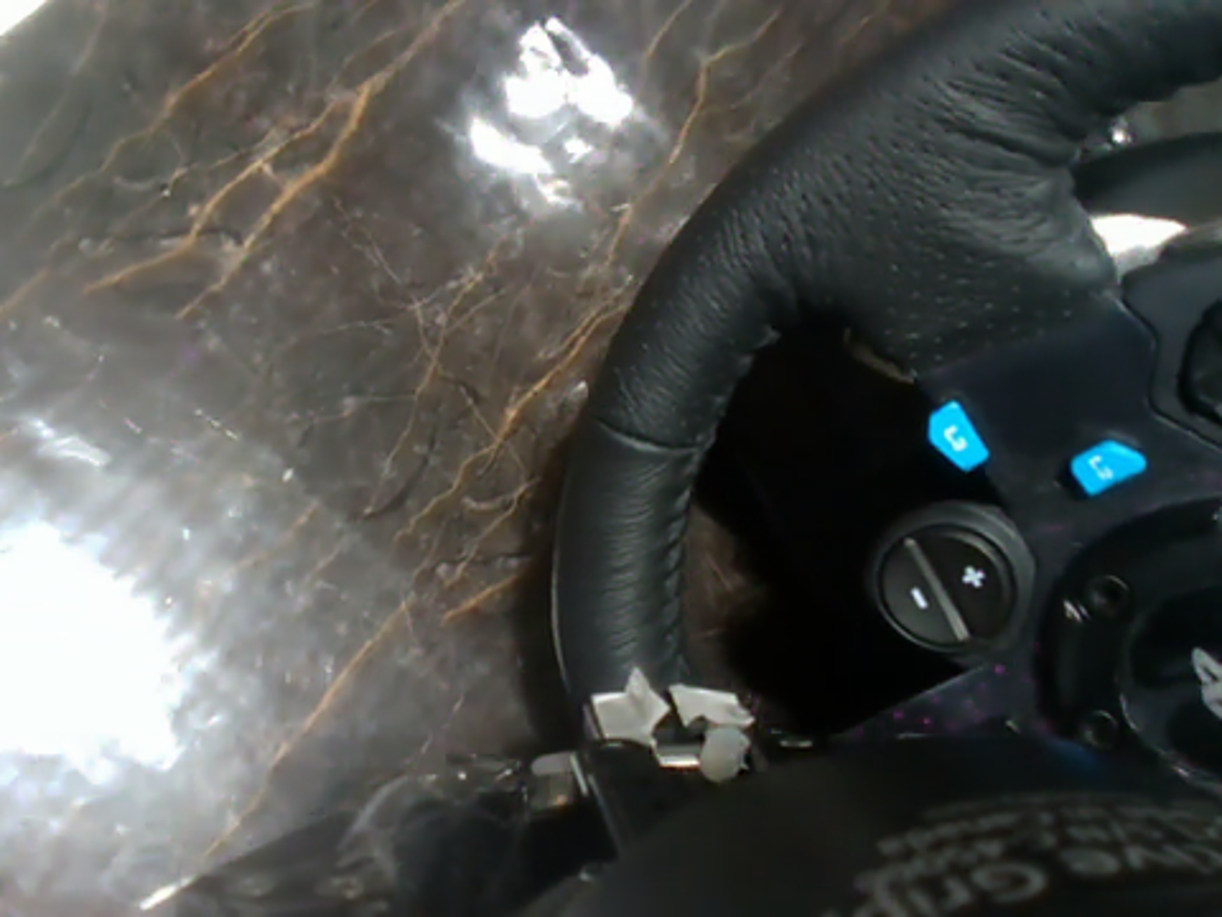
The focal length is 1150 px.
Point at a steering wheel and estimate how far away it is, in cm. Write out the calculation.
Position in the image: (894, 225)
Opposite edges: (747, 157), (938, 379)
Span in pixels = sqrt((938 - 747)^2 + (379 - 157)^2) = 293 px
Physical span: about 5.9 cm
Distance from the camera = focal length * physical span / span in pixels = 1150 * 5.9 / 293 = 23.2 cm
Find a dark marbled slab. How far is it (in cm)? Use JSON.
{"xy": [103, 403], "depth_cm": 34.1}
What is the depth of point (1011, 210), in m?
0.21
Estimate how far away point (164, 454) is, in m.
0.34
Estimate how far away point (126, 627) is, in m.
0.33
